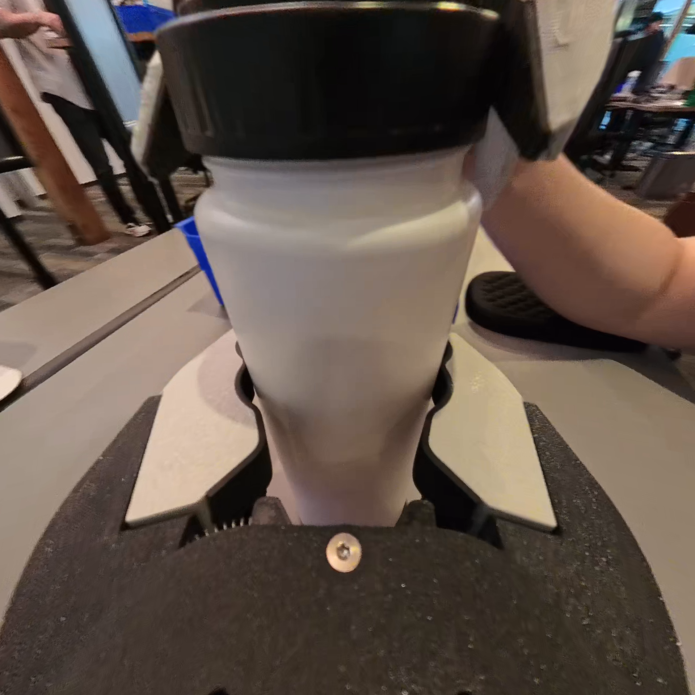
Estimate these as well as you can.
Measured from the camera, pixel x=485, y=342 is thirty-one centimetres away.
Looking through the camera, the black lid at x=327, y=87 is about four centimetres away.
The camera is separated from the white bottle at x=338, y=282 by six centimetres.
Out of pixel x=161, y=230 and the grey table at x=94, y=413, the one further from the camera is pixel x=161, y=230.
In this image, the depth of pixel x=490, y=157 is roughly nine centimetres.
